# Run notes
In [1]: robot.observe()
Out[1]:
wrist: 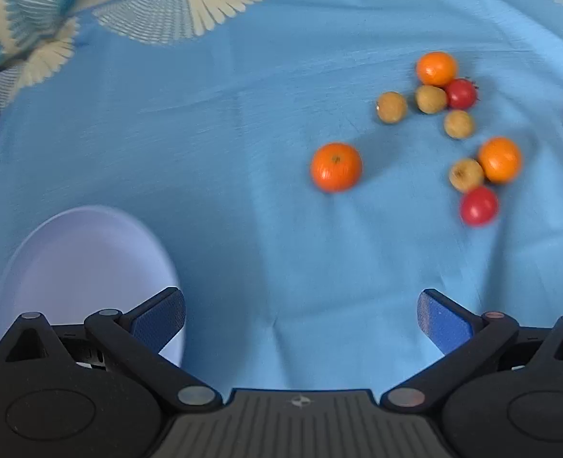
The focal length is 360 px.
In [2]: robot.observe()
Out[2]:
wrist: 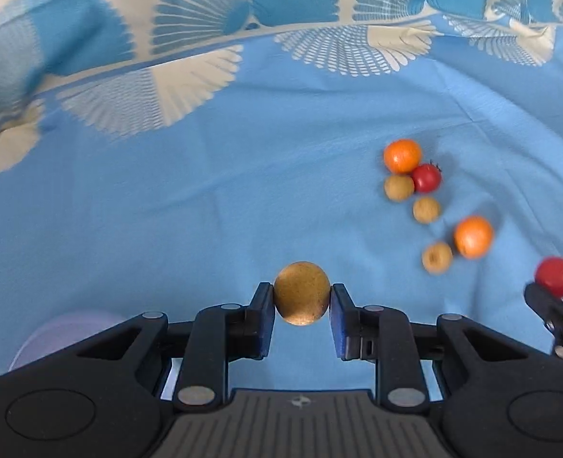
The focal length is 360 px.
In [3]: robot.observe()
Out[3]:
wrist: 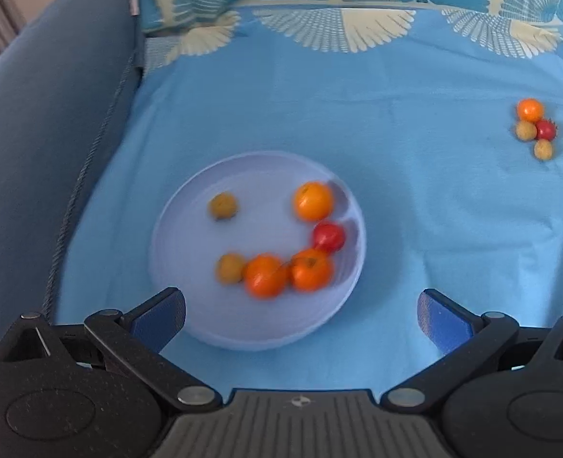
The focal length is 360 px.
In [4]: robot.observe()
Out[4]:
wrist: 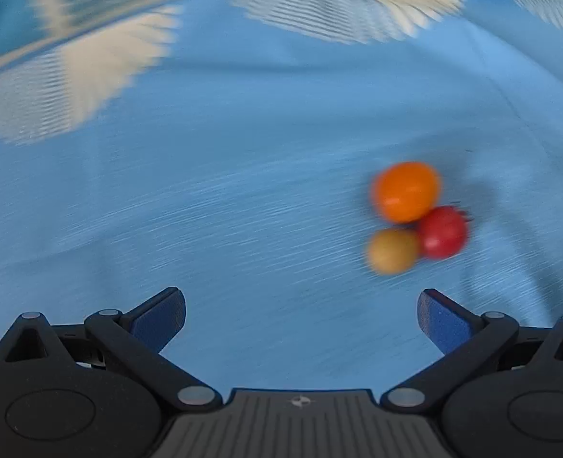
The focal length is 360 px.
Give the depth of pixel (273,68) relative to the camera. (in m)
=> 0.245
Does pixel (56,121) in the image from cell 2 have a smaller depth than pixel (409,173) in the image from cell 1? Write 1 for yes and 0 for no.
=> 0
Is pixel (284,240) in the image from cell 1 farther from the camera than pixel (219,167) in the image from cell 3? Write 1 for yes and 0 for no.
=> 0
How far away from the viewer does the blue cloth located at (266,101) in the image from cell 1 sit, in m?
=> 0.309
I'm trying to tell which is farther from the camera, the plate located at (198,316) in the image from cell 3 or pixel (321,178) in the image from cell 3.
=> pixel (321,178) in the image from cell 3
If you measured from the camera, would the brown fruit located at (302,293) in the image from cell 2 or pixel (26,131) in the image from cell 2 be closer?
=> brown fruit located at (302,293) in the image from cell 2
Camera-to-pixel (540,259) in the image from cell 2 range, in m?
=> 0.288
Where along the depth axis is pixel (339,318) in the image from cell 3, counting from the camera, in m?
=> 0.294
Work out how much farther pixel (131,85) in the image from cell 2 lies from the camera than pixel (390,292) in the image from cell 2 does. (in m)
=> 0.111
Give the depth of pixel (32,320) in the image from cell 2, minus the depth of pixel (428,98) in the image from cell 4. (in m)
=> 0.050
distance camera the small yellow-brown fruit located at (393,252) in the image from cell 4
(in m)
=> 0.181
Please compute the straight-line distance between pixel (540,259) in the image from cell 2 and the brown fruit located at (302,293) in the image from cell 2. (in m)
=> 0.295
